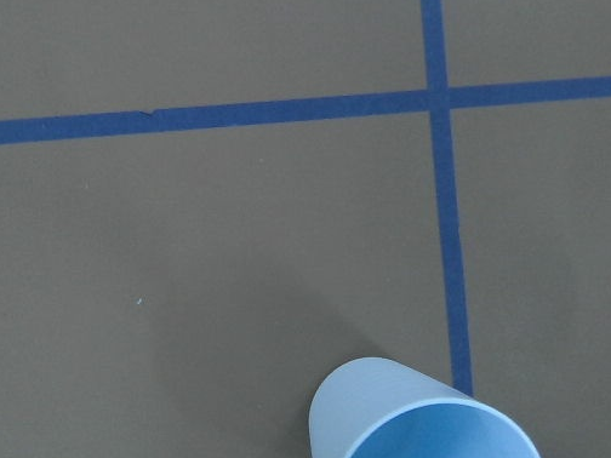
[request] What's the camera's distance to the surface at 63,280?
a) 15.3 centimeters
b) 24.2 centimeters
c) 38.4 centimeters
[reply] b)
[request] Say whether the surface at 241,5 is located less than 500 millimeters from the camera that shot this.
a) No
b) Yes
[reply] b)
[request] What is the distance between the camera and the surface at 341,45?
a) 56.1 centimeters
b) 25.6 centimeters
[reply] b)
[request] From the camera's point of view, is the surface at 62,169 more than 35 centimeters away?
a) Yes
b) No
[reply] b)
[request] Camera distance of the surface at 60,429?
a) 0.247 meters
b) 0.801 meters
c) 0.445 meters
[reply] a)
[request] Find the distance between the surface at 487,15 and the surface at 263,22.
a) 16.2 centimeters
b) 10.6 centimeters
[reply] b)
